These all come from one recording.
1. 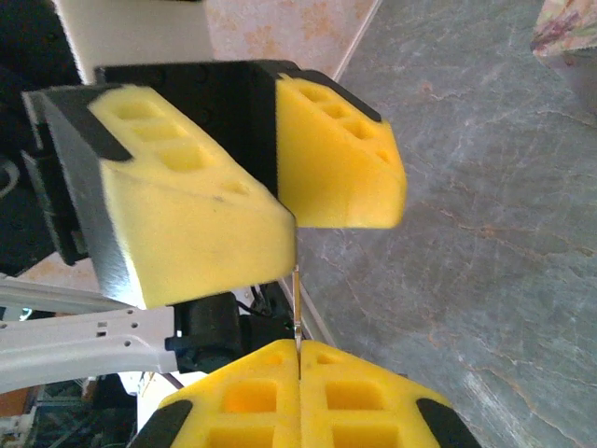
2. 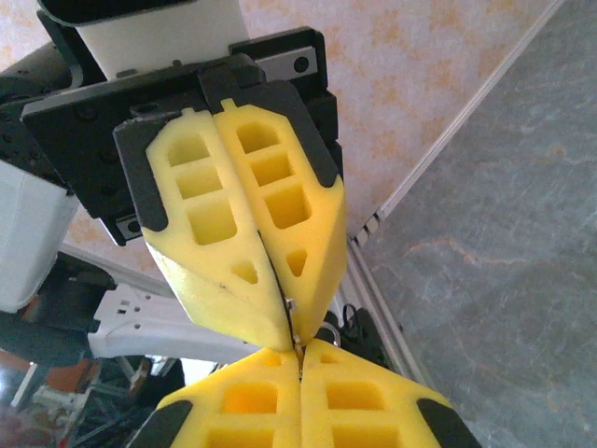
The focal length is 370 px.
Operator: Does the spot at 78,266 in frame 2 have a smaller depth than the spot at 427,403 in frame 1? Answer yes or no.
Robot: No
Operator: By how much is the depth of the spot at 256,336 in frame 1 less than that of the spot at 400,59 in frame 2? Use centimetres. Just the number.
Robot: 17.0
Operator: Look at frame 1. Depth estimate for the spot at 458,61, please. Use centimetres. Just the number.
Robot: 35.9
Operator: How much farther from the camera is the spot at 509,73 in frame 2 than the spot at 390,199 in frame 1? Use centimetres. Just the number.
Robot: 40.6
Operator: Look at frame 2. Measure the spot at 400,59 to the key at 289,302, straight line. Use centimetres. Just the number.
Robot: 60.0
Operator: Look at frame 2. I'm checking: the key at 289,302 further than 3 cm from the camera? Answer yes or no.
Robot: Yes
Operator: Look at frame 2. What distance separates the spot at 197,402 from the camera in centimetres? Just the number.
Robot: 6.2
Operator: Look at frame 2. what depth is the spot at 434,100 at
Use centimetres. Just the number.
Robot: 62.5
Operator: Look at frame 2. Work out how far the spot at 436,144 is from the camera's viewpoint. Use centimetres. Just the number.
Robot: 60.9
